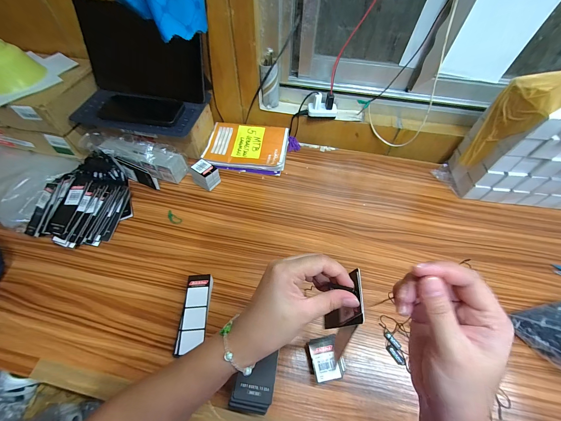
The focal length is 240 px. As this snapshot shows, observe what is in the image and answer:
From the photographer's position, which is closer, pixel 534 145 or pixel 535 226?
pixel 534 145

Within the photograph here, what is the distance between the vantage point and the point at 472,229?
512 mm

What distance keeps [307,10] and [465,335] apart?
0.614 meters

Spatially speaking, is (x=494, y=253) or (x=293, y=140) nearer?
(x=494, y=253)

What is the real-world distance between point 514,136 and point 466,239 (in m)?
0.208

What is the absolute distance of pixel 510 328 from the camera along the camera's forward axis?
163 millimetres

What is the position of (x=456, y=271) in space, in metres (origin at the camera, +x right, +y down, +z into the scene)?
(0.125, 0.043, 0.169)

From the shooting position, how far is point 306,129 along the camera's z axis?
2.093ft

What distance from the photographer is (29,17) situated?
0.561 m

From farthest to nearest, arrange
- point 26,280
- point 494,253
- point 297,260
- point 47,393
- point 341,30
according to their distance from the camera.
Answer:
point 341,30
point 494,253
point 26,280
point 47,393
point 297,260

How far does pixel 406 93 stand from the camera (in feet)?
1.930

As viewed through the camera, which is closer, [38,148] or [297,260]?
[297,260]

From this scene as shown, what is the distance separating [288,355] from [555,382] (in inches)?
16.02

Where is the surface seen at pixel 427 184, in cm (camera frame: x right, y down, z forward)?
(35.4, -6.3, 57.7)

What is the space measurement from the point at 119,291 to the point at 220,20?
555 mm

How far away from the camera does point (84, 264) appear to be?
1.465 feet

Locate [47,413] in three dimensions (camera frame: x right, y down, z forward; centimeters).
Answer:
(-36.0, 31.3, 36.8)

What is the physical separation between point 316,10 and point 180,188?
19.34 inches

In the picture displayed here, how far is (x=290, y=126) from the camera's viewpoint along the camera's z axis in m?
0.637

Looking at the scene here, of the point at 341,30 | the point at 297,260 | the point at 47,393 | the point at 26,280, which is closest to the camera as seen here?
the point at 297,260

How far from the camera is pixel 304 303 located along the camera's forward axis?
21.3cm

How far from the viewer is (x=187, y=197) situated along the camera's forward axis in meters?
0.551

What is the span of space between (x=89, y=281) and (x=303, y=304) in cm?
42.5
